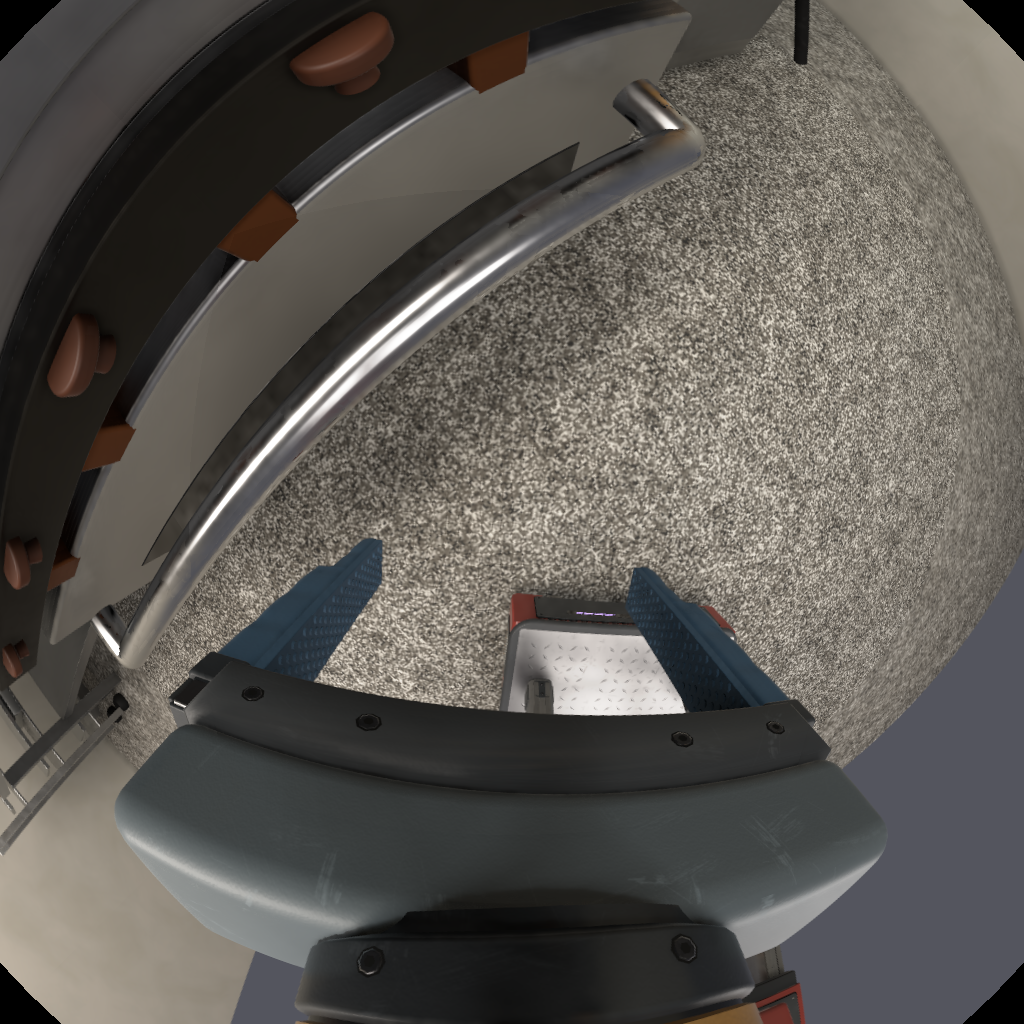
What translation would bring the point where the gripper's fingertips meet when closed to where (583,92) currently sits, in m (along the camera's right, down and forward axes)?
(0.074, -0.454, 0.048)

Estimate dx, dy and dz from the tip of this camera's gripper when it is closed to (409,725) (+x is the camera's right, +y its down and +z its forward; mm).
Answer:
(-16, 5, -141)

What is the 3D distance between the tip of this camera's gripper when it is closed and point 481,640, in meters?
0.875

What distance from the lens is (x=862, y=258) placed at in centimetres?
74.4

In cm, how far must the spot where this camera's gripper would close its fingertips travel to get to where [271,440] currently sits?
25.1

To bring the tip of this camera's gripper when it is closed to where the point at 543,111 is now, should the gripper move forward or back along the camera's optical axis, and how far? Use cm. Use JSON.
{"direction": "forward", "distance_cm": 5.9}

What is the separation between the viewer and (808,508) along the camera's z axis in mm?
943

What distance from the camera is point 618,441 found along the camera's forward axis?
2.943ft

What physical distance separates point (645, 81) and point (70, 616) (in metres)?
0.983

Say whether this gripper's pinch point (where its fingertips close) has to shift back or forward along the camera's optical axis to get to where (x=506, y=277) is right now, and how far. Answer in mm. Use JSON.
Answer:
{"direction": "forward", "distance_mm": 96}

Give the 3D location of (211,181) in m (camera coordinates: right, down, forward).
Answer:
(-0.168, -0.184, 0.131)

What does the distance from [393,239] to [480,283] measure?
16.0 cm

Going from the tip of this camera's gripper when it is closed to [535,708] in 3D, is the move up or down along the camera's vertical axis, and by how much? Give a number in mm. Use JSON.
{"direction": "down", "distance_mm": 358}

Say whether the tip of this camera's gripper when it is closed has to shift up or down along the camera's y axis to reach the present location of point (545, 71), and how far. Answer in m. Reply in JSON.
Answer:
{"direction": "up", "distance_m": 0.404}

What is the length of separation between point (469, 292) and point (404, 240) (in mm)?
170

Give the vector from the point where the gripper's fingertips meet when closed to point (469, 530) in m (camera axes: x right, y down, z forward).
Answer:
(-0.096, 0.010, 0.741)

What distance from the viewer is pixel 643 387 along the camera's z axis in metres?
0.865

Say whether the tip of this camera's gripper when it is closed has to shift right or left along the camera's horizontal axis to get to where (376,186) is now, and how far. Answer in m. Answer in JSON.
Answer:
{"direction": "left", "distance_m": 0.110}

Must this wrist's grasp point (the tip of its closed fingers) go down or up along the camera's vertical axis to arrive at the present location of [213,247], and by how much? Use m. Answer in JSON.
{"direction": "up", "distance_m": 0.207}

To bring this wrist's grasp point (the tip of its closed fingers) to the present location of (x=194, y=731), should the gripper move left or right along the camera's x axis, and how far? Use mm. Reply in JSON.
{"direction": "left", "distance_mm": 51}
